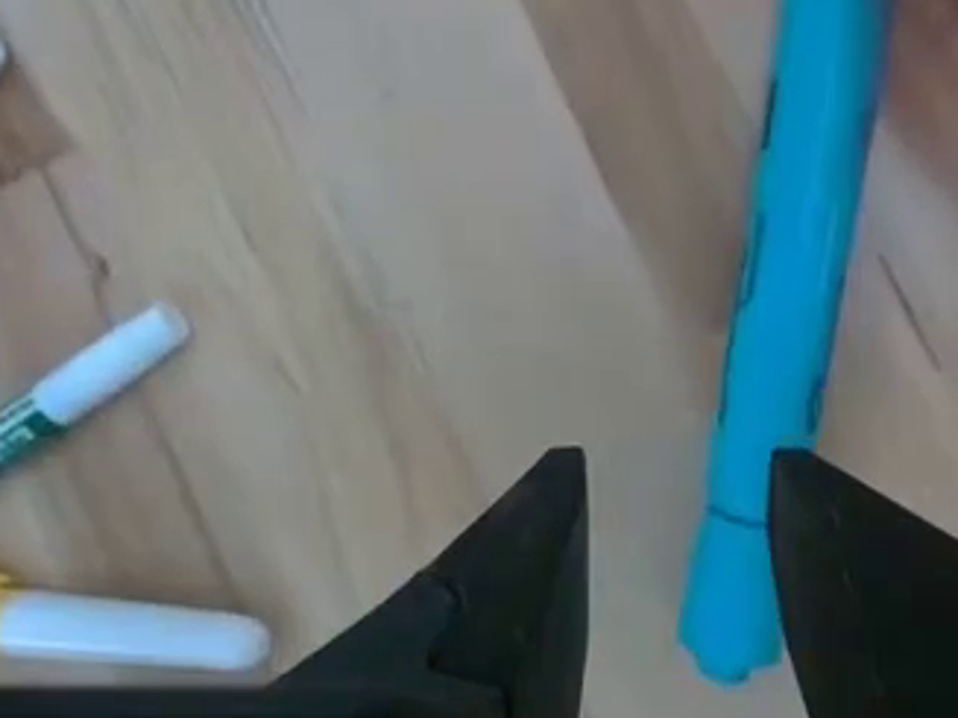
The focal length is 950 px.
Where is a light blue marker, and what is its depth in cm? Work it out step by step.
Position in the image: (786, 306)
Edges: (735, 305), (836, 321)
Size in the image = sqrt((836 - 735)^2 + (321 - 305)^2) = 102 px
Actual size ≈ 1.6 cm
Depth = focal length * actual size / size in the image = 950 * 1.6 / 102 = 14.9 cm
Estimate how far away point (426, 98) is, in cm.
17.3
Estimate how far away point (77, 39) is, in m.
0.182
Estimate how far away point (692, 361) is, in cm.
16.9
